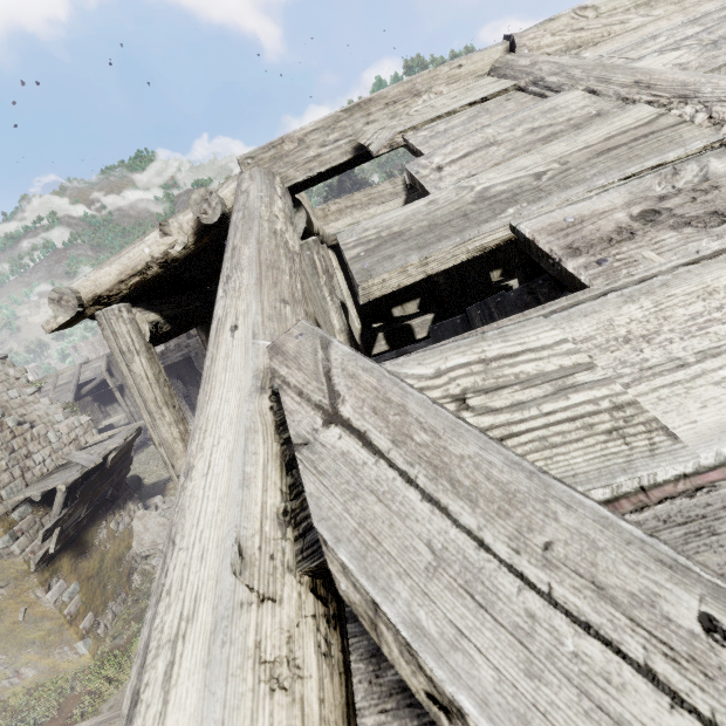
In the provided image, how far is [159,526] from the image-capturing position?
17912 millimetres

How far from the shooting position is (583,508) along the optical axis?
735mm

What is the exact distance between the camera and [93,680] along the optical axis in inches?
454

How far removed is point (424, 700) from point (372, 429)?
497mm

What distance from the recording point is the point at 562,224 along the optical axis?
1.62 m

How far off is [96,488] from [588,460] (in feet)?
59.5

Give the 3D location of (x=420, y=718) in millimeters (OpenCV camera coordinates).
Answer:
(104, 643, 688)

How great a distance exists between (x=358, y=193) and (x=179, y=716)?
27.1 feet

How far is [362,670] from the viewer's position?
2.50 ft

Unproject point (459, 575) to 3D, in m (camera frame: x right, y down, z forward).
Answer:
(0.17, 0.37, 0.65)

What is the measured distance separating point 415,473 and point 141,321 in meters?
4.38

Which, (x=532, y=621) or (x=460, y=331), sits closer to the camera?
(x=532, y=621)

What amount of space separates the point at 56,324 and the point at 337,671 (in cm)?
547

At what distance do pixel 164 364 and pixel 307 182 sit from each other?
30.2 meters

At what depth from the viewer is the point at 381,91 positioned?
10.9 ft

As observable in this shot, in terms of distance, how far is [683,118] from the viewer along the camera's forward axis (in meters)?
1.81

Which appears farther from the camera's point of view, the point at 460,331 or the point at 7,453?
the point at 7,453

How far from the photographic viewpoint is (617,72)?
2.24 m

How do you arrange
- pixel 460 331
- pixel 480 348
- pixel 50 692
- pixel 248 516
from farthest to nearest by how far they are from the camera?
pixel 50 692
pixel 460 331
pixel 480 348
pixel 248 516

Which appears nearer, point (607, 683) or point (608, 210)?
point (607, 683)

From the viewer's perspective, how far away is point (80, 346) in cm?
6784

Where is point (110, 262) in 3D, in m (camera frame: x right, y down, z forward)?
(-2.67, -1.06, 3.91)

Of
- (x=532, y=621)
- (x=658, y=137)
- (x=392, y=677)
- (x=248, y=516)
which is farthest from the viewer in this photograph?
(x=658, y=137)
